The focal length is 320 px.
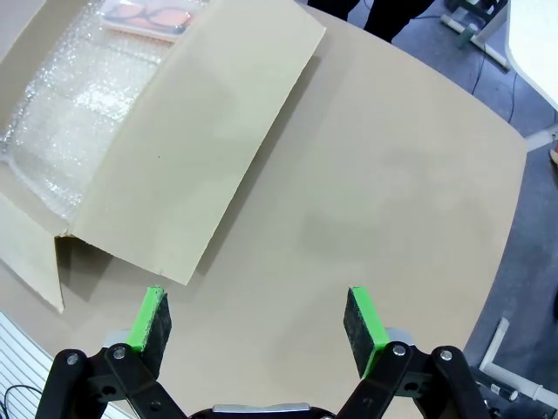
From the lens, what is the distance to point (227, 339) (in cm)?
33.2

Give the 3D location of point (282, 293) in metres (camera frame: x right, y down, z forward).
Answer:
(0.004, 0.085, 0.339)

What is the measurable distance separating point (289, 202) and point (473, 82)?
158.2 cm

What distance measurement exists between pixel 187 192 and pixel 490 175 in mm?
386

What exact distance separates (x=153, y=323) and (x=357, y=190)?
28.8 cm

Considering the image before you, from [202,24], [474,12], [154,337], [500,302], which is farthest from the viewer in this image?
[474,12]

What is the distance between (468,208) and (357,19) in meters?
1.312

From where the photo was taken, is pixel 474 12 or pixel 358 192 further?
pixel 474 12

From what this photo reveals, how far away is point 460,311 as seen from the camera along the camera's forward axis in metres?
0.345

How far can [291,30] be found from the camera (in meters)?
0.318

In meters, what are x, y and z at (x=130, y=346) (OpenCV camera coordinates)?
(-0.051, 0.045, 0.093)

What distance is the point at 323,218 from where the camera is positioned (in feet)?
1.146

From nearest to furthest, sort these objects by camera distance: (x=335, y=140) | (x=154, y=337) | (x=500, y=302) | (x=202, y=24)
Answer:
(x=154, y=337), (x=202, y=24), (x=335, y=140), (x=500, y=302)

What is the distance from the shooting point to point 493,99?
52.79 inches

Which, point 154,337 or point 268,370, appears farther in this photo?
point 268,370

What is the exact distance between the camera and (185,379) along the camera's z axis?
0.326 meters

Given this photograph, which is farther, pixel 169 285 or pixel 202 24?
pixel 169 285

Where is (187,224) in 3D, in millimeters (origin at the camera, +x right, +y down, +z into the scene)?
(-88, 9, 294)

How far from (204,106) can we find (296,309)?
0.232 meters

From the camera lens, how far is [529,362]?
1.185 m

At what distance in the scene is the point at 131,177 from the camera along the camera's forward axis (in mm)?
262

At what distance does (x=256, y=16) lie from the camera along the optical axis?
29.5 centimetres

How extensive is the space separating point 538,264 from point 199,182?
1739 millimetres
